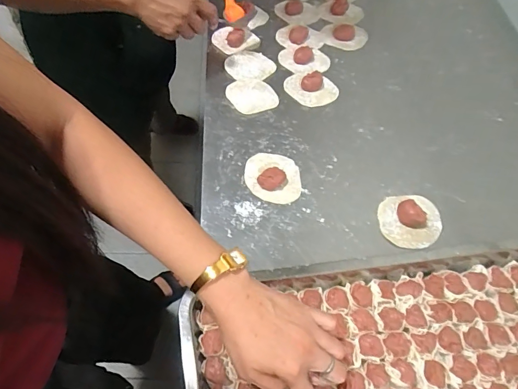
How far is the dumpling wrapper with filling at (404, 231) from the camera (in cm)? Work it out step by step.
Opposite edges: (378, 222), (442, 222)
Actual size: about 8.6 cm
Apparent size = 442 - 378 = 64 px
Focal length: about 390 px
Depth = focal length * actual size / apparent size = 390 * 8.6 / 64 = 52.4 cm
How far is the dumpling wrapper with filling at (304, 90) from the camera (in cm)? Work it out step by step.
Opposite edges: (285, 92), (337, 87)
Actual size: about 8.8 cm
Apparent size = sqrt((337 - 285)^2 + (92 - 87)^2) = 52 px
Depth = focal length * actual size / apparent size = 390 * 8.8 / 52 = 66.0 cm
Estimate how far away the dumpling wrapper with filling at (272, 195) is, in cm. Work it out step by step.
Opposite edges: (243, 179), (301, 179)
Actual size: about 8.3 cm
Apparent size = 301 - 243 = 58 px
Depth = focal length * actual size / apparent size = 390 * 8.3 / 58 = 55.8 cm
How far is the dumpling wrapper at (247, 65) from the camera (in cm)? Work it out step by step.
Opposite edges: (224, 65), (276, 65)
Actual size: about 9.4 cm
Apparent size = 276 - 224 = 52 px
Depth = focal length * actual size / apparent size = 390 * 9.4 / 52 = 70.5 cm
